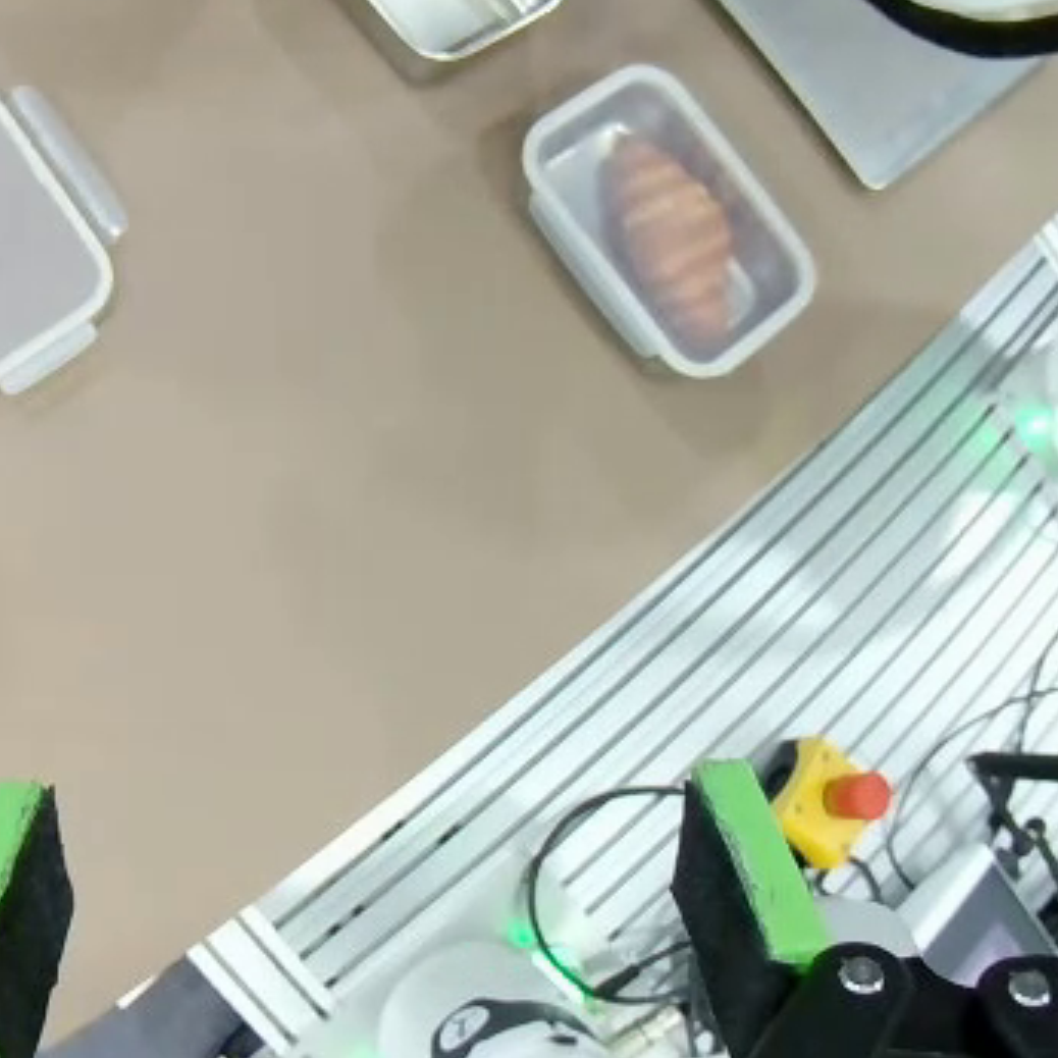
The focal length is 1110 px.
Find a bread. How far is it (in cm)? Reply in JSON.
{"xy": [674, 233], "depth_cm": 67.6}
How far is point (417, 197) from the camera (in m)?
0.69
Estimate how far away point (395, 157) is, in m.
0.69
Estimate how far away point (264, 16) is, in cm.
69.1
